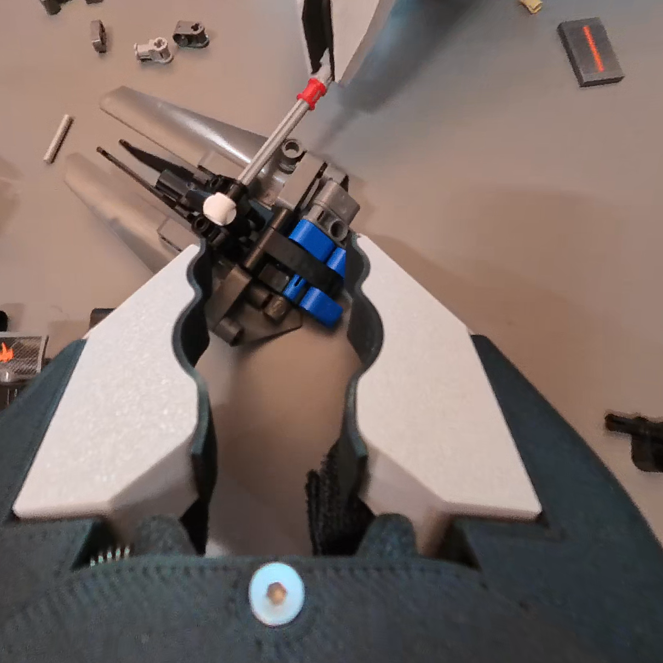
Give the depth of the spot at pixel (47, 277) relative to the camera.
A) 8.7 cm B) 29.6 cm C) 54.6 cm D) 16.0 cm
Answer:
D)
Report the depth value at the spot at pixel (632, 455).
A) 8.0 cm B) 15.4 cm C) 4.2 cm
Answer:
B)
Please determine how far apart the spot at pixel (47, 277) and the spot at pixel (405, 352) are.
A) 26.3 cm B) 14.6 cm C) 47.1 cm
Answer:
B)
For my depth test, please say which of the spot at pixel (629, 395) and the spot at pixel (405, 352) is the farther object.
A) the spot at pixel (629, 395) B) the spot at pixel (405, 352)
Answer:
A)
